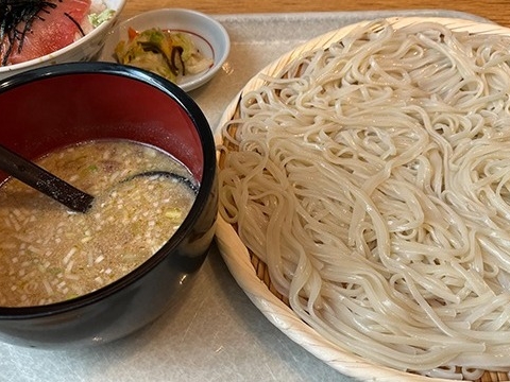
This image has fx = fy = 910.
Prompt: Quick one: the cloudy dipping broth seen at <69, 240> or the surface at <341, 41>, which is farther out from the camera?
Response: The surface at <341, 41>

Prompt: Quick one: the surface at <281, 256> or the white ceramic dish seen at <183, 23>, which is farther out from the camera?
Response: The white ceramic dish seen at <183, 23>

Prompt: In three-dimensional space, how far apart are the white ceramic dish seen at <183, 23> and the cloudy dipping broth seen at <69, 240>?
Response: Approximately 204 millimetres

